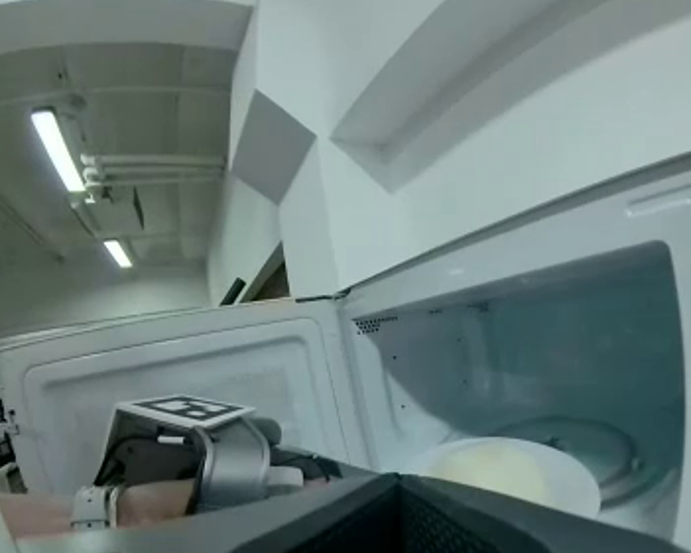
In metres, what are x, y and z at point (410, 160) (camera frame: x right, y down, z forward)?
(0.157, -0.301, 0.747)

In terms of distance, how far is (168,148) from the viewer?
3.017 m

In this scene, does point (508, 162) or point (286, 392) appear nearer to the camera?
point (286, 392)

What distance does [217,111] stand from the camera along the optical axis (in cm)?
263.6

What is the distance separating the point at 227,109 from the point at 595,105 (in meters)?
2.990

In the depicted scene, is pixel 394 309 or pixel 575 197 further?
pixel 394 309

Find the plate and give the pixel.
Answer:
[520,473]

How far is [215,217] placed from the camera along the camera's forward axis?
3.730 meters

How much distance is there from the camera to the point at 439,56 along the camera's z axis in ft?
1.762

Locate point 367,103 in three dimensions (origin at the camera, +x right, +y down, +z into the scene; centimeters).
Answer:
(3.8, -40.3, 66.9)

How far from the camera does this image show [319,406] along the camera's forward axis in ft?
0.968

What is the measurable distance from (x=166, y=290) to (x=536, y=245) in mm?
6282

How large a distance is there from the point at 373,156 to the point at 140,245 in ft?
17.370

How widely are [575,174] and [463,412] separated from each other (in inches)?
16.39

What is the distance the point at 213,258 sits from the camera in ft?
13.450

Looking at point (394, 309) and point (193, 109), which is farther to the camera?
point (193, 109)

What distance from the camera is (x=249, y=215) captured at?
1.886 meters

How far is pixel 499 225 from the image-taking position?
159 millimetres
